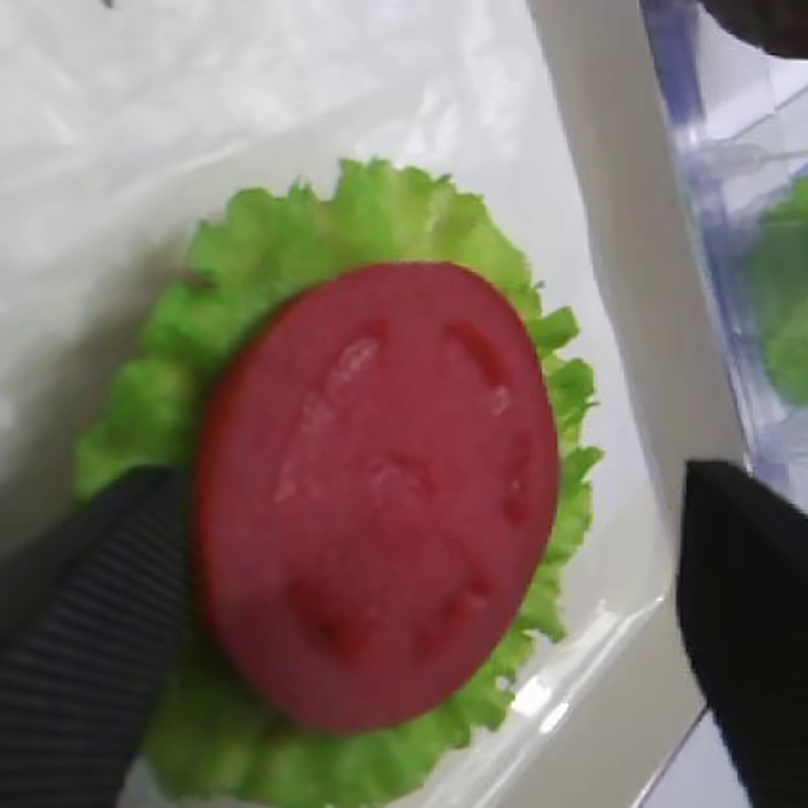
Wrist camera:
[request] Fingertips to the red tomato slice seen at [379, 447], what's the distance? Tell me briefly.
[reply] Looks like 3.9 cm.
